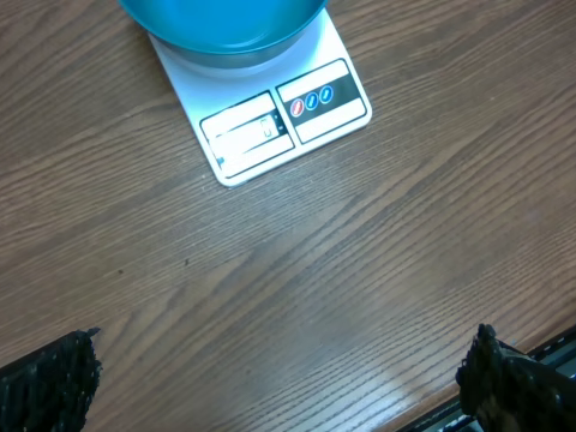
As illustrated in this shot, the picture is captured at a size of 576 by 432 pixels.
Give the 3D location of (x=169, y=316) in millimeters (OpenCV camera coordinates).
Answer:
(-104, 88, 341)

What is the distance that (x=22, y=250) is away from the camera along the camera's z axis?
1.105 feet

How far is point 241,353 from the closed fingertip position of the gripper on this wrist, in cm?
26.6

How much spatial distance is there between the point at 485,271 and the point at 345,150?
17.3 centimetres

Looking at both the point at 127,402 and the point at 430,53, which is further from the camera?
the point at 430,53

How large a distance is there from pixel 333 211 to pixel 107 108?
0.224 metres

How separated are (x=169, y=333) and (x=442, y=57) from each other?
0.361 m

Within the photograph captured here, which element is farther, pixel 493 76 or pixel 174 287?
pixel 493 76

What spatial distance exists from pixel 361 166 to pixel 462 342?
18.7 cm

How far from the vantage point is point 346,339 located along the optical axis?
0.350 meters

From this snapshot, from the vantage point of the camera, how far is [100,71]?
35.2 centimetres

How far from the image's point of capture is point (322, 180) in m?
0.358

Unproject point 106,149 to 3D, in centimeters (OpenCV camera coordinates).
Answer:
(-16.3, -6.0, 34.7)

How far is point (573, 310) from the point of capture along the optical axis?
365 millimetres

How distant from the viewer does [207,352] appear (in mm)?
341

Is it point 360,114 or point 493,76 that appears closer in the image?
point 360,114

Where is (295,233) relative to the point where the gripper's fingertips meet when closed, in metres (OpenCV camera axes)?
(0.008, -0.018, 0.259)

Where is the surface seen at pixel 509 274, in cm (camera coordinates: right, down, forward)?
(20.8, 5.5, 36.3)

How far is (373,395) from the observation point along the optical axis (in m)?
0.348

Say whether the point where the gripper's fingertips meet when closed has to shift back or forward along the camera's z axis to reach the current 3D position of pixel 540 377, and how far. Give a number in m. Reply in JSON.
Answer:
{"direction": "back", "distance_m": 0.022}

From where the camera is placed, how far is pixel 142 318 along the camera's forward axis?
34.0 centimetres

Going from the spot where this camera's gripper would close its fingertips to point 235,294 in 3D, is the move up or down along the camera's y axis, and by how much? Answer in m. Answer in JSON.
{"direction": "down", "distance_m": 0.036}

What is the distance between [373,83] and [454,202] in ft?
0.443

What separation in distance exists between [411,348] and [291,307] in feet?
0.380

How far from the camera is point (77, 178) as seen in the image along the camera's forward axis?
0.344 metres
